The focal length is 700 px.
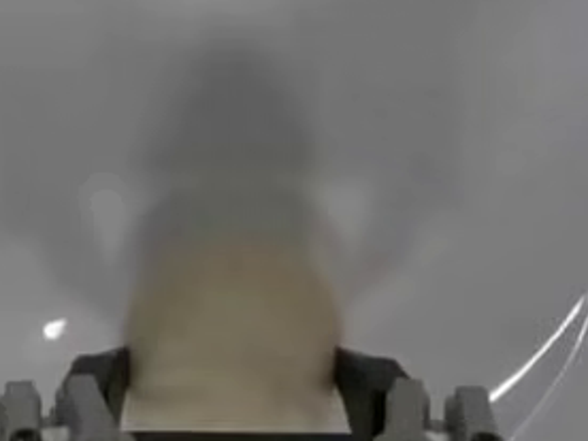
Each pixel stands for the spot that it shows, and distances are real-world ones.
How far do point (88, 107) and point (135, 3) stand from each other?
40 millimetres

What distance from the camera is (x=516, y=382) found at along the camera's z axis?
274mm

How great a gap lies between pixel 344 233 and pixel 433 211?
33mm

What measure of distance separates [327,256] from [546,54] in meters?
0.106

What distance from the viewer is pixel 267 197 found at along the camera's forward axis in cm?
24.9

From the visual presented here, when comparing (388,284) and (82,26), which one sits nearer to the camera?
(82,26)

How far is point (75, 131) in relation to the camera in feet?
0.764

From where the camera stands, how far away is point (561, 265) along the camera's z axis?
0.892ft

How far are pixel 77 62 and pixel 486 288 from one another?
16.7 centimetres

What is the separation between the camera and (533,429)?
0.926ft

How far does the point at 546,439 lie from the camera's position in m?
0.284

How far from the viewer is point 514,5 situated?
0.834 feet

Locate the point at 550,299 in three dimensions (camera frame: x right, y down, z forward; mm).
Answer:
(93, 29, 273)

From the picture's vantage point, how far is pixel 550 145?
0.862 ft

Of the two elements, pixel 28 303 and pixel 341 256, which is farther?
pixel 341 256

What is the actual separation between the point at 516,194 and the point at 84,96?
0.517 feet

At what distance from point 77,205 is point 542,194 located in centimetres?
16.6

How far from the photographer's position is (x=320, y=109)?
25.2 cm

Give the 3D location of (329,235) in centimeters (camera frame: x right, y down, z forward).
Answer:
(1.2, 0.5, 25.5)

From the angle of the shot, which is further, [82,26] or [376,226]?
[376,226]

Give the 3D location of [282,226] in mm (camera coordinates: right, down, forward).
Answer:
(-5, 2, 251)
